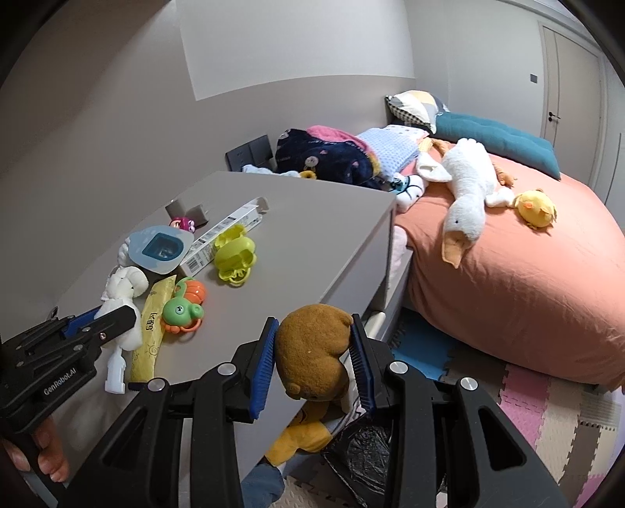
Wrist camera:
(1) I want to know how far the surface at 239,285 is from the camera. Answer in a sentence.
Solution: The surface at 239,285 has a depth from the camera of 26.7 centimetres.
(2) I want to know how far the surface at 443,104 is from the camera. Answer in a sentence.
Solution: The surface at 443,104 has a depth from the camera of 151.2 centimetres.
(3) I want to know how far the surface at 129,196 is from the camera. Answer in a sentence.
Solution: The surface at 129,196 has a depth from the camera of 41.7 centimetres.
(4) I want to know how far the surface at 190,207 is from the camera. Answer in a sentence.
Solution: The surface at 190,207 has a depth from the camera of 45.5 centimetres.
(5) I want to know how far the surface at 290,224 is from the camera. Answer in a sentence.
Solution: The surface at 290,224 has a depth from the camera of 34.1 centimetres.
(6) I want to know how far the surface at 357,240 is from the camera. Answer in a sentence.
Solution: The surface at 357,240 has a depth from the camera of 29.4 centimetres.
